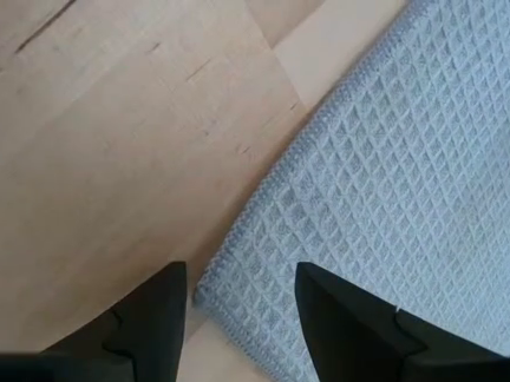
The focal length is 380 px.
Q: How far forward must the end effector still travel before its fingertips come level with the towel at 406,190?
A: 4.6 cm
Q: sideways move needed to align with the towel at 406,190?
A: Right by 6.6 cm
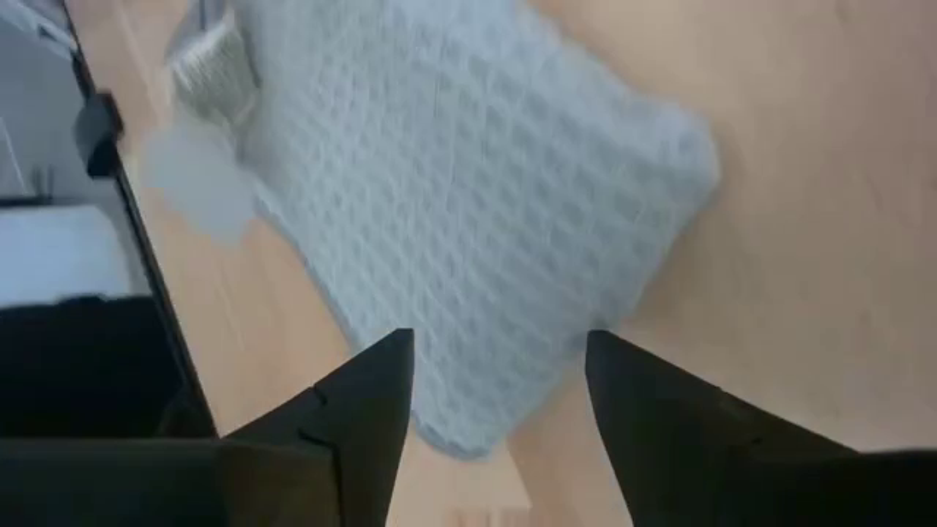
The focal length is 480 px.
Q: How far forward must the end effector still travel before its fingertips come level with the towel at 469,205?
A: 4.1 cm
Q: sideways move needed to align with the towel?
A: Left by 0.9 cm
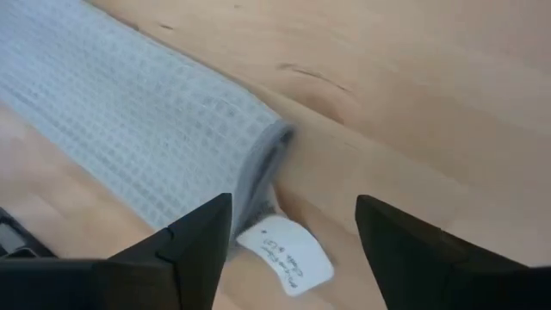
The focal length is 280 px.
Q: How far forward must the end effector still travel before its fingertips come level with the tag at 284,252?
A: 3.3 cm
Q: sideways move needed to align with the tag at 284,252?
A: Left by 0.4 cm
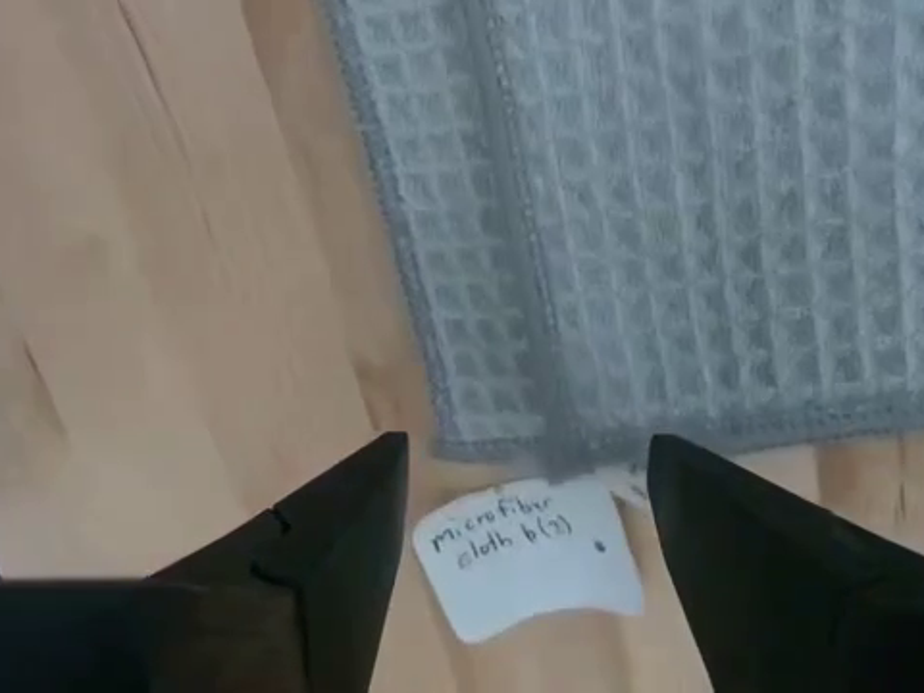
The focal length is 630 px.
Q: How far forward must the end effector still travel before its fingertips come level with the white tag?
A: 2.7 cm
